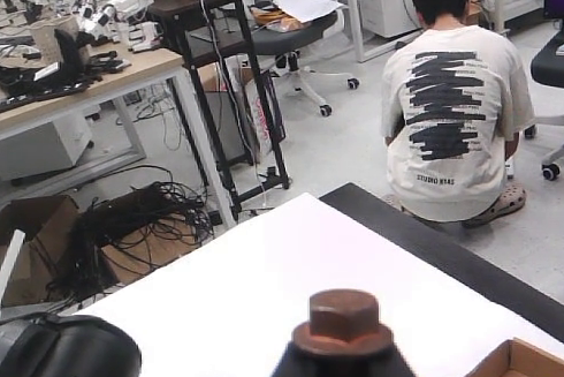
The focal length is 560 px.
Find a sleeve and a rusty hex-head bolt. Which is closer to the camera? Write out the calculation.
Sleeve: at (518, 115), depth ≈ 187.0 cm
Rusty hex-head bolt: at (344, 328), depth ≈ 10.2 cm
Comparison: 10.2 < 187.0
Closer to the camera: rusty hex-head bolt
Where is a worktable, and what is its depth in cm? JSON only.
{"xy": [447, 302], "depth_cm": 71.5}
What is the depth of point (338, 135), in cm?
285.6
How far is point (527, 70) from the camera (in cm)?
295.4
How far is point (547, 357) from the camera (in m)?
0.569
